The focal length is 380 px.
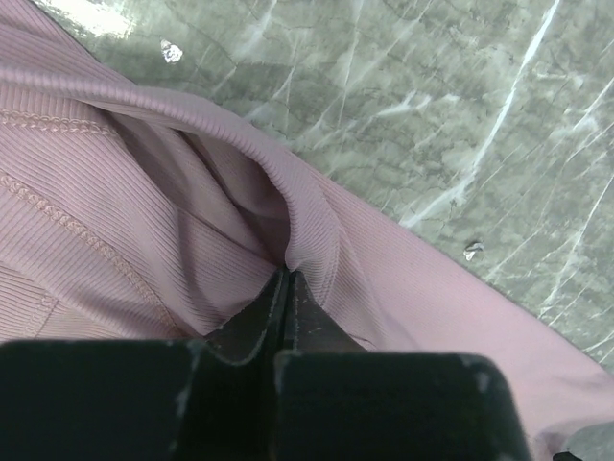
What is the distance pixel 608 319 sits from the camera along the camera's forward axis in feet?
0.966

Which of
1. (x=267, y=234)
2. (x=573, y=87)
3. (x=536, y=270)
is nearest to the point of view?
(x=267, y=234)

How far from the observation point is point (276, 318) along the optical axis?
9.5cm

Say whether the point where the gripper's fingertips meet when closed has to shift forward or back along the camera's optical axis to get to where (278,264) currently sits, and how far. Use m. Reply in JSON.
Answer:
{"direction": "forward", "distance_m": 0.020}

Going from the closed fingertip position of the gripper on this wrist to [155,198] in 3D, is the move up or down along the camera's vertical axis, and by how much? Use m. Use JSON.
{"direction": "up", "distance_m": 0.030}

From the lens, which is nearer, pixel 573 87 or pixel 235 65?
pixel 235 65

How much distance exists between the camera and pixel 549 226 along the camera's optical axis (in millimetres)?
227

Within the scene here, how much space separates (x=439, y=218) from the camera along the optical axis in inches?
7.62

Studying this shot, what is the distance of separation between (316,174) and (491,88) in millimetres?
95

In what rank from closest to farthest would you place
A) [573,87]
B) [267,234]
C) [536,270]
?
[267,234] < [573,87] < [536,270]

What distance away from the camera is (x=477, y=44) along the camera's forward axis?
16.4 centimetres

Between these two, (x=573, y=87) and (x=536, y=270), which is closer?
(x=573, y=87)

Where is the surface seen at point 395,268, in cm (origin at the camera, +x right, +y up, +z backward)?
(4.7, -1.8, -19.5)

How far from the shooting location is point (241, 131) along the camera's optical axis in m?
0.132

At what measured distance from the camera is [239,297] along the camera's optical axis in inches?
6.46

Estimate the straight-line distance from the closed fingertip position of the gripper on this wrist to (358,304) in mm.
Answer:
58

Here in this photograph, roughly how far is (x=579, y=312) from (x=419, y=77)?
23.1cm

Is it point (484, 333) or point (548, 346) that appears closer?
point (484, 333)

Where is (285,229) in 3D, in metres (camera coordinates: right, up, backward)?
(-0.009, 0.002, -0.161)

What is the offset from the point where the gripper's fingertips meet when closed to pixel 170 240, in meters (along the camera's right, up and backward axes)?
(-0.044, 0.015, 0.011)

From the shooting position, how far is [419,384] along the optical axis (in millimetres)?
32

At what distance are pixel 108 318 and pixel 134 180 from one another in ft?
0.182

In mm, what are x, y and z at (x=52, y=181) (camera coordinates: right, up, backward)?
(-79, 16, -116)

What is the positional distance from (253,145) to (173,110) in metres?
0.028

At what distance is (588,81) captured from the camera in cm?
19.5

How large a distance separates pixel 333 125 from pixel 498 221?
0.386ft

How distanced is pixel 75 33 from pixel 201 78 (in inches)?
1.54
